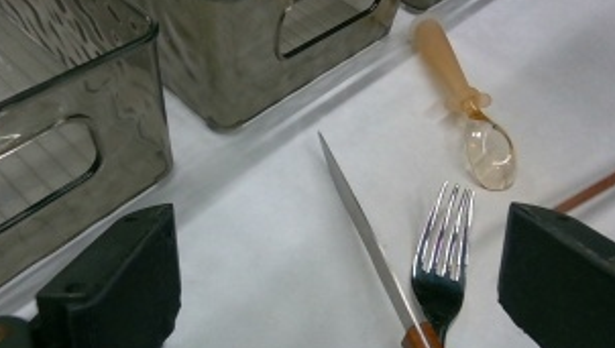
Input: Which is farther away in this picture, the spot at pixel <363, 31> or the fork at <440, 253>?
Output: The spot at pixel <363, 31>
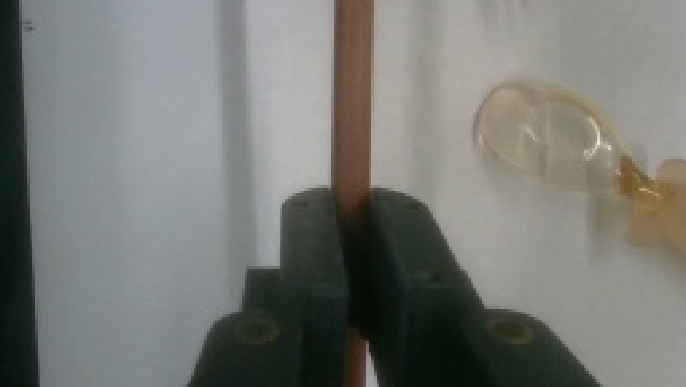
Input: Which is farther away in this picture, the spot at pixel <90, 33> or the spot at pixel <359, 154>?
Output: The spot at pixel <90, 33>
